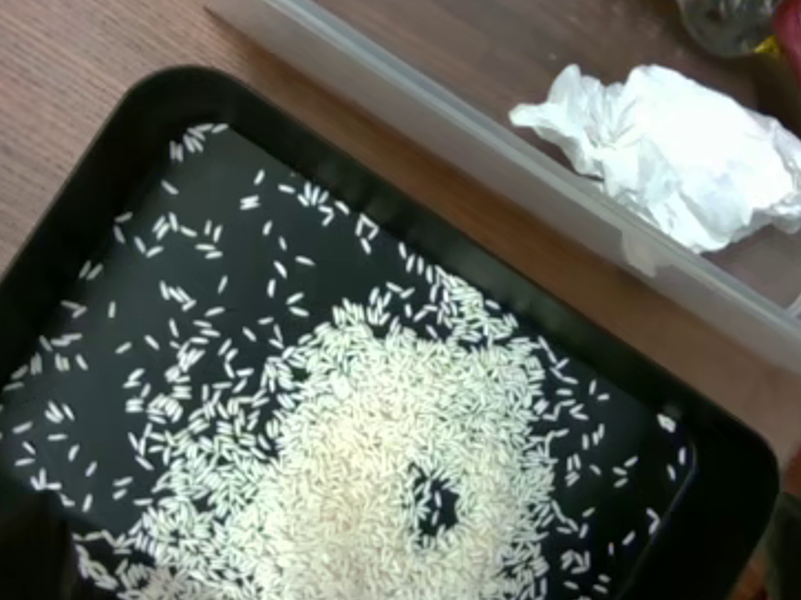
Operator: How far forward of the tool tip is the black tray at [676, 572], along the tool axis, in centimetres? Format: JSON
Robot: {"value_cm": 13.5}
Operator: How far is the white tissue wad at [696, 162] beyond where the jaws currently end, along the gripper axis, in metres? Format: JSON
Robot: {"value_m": 0.176}
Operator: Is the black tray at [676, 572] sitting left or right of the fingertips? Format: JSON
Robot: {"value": "right"}
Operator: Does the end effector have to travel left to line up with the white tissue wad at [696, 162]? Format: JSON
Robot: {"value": false}
